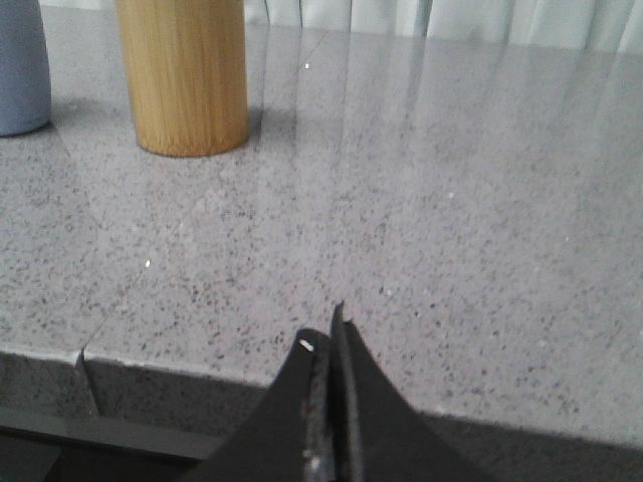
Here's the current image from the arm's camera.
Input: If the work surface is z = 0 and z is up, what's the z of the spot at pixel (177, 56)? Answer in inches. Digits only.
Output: 2.6
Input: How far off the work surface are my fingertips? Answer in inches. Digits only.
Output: 2.2
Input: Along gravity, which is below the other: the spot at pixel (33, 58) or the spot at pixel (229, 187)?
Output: spot at pixel (229, 187)
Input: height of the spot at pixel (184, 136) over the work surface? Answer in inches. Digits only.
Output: 0.6
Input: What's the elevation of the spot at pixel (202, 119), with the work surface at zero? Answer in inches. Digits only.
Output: 1.1
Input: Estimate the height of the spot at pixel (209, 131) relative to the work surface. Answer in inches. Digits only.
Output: 0.7
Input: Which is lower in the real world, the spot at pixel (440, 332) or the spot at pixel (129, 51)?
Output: spot at pixel (440, 332)
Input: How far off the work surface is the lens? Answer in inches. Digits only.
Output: 5.8
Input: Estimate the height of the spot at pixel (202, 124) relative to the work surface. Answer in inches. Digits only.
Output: 0.9
